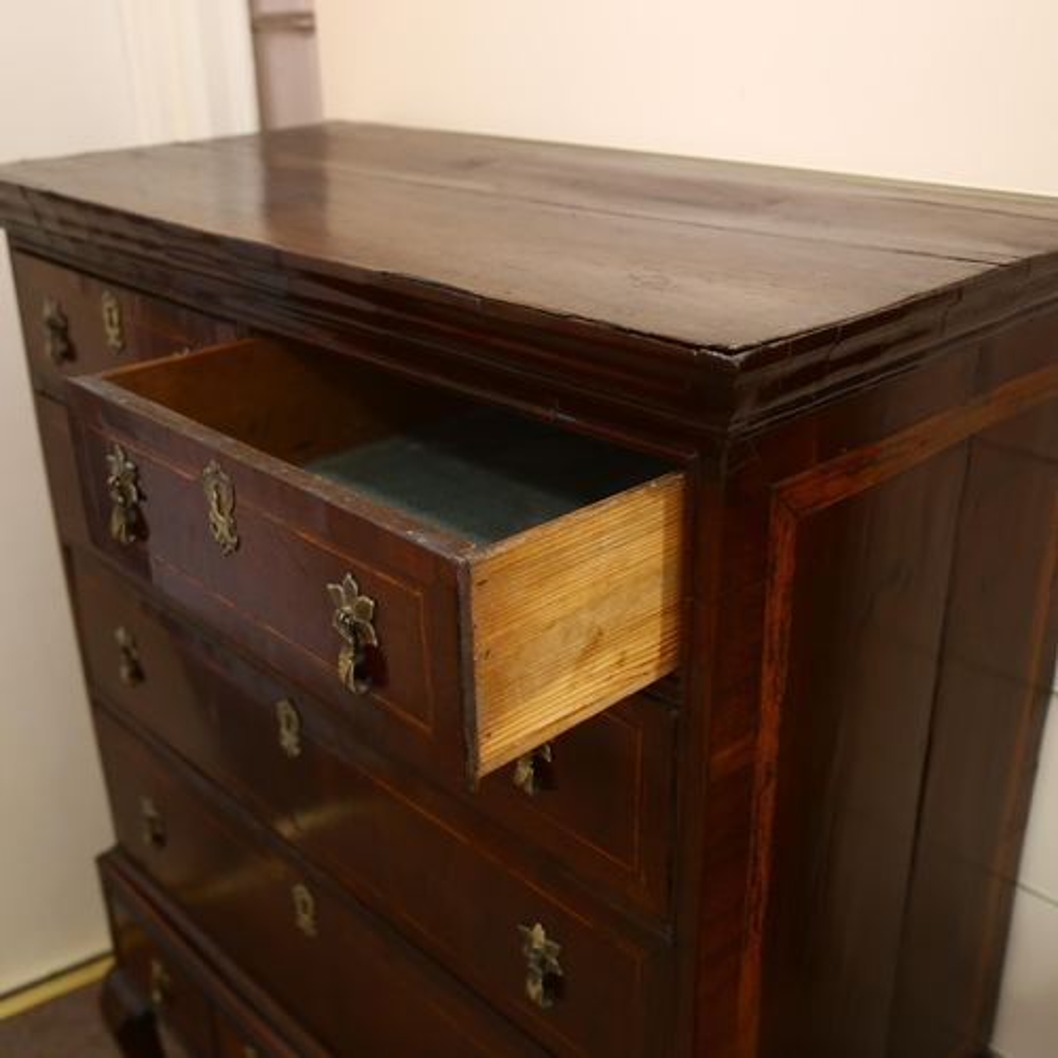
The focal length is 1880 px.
depth of the brass hardware near (352,631)	4 feet
